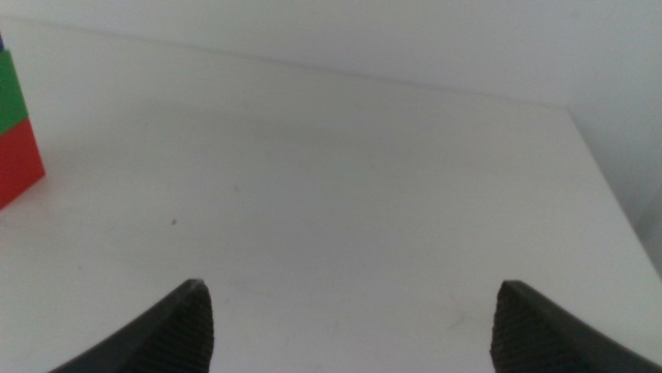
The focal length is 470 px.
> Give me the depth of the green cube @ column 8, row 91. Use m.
0.327 metres.
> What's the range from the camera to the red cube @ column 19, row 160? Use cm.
35.3 centimetres.
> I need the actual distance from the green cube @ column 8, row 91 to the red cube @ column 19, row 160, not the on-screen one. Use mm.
54 millimetres.
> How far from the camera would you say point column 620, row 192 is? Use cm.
67.8 centimetres.
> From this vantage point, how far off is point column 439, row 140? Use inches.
20.2 inches.
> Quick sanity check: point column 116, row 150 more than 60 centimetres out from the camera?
No.
